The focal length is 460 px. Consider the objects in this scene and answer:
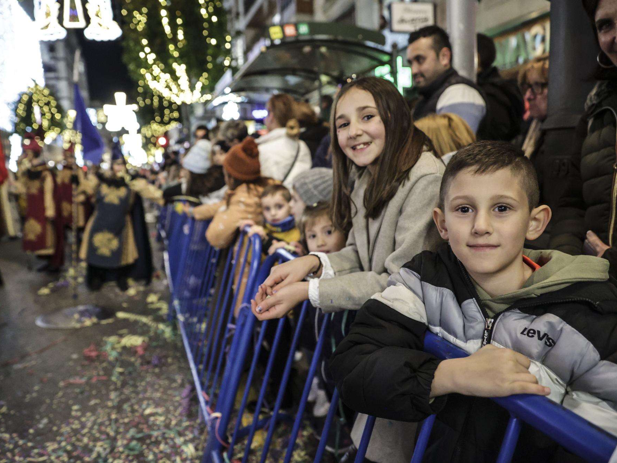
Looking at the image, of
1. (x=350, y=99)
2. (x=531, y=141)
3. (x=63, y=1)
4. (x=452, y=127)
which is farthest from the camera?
(x=63, y=1)

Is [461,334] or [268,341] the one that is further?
[268,341]

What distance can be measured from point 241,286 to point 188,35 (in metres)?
17.3

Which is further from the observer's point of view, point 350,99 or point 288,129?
point 288,129

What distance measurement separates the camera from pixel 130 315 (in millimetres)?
6275

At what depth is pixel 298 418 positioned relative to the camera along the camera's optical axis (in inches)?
73.7

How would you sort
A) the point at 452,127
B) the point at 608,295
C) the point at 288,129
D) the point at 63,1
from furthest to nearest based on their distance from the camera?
the point at 63,1 > the point at 288,129 > the point at 452,127 > the point at 608,295

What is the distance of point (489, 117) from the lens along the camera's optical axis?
3.58 meters

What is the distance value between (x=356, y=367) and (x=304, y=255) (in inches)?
49.6

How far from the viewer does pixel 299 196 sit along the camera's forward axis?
3158 mm

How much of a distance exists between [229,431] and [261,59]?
9298mm

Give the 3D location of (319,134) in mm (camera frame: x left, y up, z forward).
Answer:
(-109, 964, 4564)

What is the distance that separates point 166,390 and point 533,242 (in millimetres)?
3210

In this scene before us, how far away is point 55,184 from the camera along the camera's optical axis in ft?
29.3

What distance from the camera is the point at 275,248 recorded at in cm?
251

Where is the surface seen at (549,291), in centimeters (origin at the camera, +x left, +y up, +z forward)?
(-65, -16, 125)

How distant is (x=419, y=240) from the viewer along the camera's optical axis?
5.96 ft

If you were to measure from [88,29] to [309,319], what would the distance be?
7.20 metres

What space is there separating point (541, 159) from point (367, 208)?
198cm

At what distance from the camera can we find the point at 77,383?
4233mm

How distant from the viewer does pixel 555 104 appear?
301cm

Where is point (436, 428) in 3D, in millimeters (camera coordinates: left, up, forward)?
(-356, -547, 1282)

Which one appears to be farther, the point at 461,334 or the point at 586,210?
the point at 586,210
